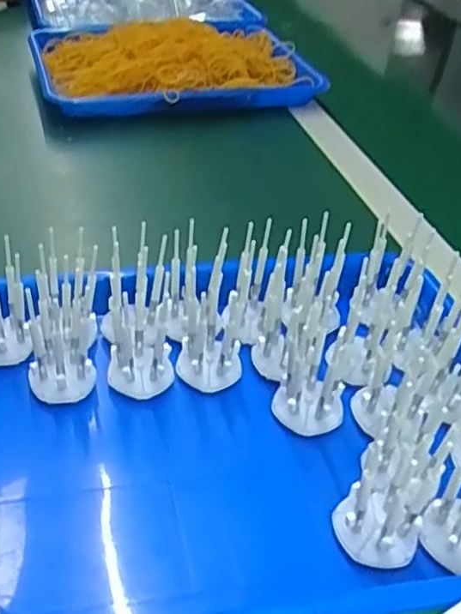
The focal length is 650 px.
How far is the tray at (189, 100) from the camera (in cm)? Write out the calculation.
Endpoints: (40, 89), (327, 78)
Real size ~ 35.5 cm
Apparent size = sqrt((327 - 40)**2 + (89 - 78)**2) = 287 px
Distance = focal length * real size / apparent size = 650 * 35.5 / 287 = 80.4 cm
